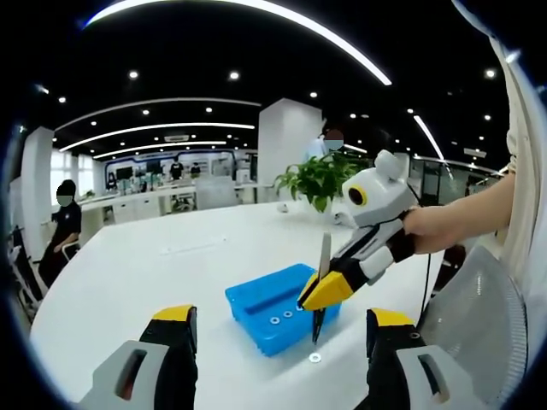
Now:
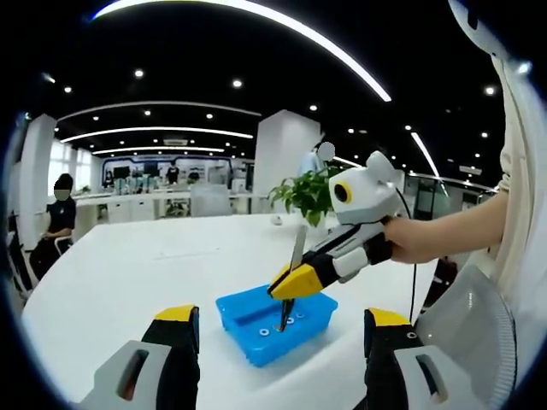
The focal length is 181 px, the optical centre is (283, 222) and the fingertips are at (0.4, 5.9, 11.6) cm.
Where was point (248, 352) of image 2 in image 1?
[259, 341]
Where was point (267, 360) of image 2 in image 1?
[277, 350]
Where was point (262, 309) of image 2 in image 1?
[273, 297]
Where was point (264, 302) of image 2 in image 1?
[274, 290]
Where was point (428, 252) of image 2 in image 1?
[443, 240]
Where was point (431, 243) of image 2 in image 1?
[445, 230]
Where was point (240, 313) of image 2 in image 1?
[250, 303]
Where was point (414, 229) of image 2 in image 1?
[429, 218]
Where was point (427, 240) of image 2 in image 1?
[442, 228]
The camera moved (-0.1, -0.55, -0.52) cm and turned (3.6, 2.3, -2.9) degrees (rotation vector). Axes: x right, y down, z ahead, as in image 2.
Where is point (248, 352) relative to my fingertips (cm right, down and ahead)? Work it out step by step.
Match in image 1: (259, 341)
Lens distortion: too large to triangulate
Estimated depth: about 18.2 cm
Right of the camera: about -4.5 cm
Down from the camera: about 16.4 cm
From the fingertips = (right, down, depth) - fingertips = (-4.5, 16.4, 18.2) - (0.4, 5.9, 11.6) = (-4.9, 10.5, 6.6) cm
Between the fingers? no
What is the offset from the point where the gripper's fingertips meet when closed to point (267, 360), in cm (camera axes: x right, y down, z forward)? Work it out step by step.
Match in image 1: (277, 350)
Lens distortion: too large to triangulate
Estimated depth: about 19.2 cm
Right of the camera: about -2.3 cm
Down from the camera: about 18.8 cm
From the fingertips = (right, down, depth) - fingertips = (-2.3, 18.8, 19.2) - (0.4, 5.9, 11.6) = (-2.7, 12.9, 7.6) cm
Between the fingers? no
